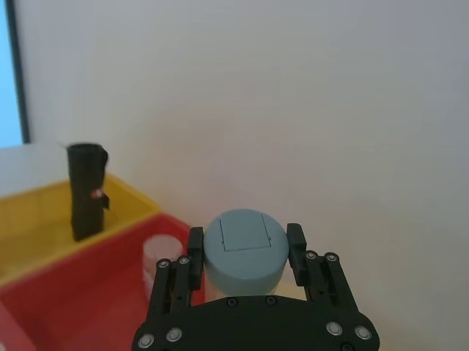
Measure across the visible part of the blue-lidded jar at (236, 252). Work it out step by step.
True span ≈ 4.6 cm
Edge pixels: (204, 252), (288, 252)
Apparent span = 288 - 204 = 84 px
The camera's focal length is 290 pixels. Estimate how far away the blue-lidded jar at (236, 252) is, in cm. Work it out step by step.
Depth = focal length * true span / apparent span = 290 * 4.6 / 84 = 15.9 cm
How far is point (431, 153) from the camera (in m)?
0.291
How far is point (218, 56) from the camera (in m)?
0.404
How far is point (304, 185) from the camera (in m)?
0.382
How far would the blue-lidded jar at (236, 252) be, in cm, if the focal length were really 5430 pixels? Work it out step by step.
Depth = focal length * true span / apparent span = 5430 * 4.6 / 84 = 297.4 cm
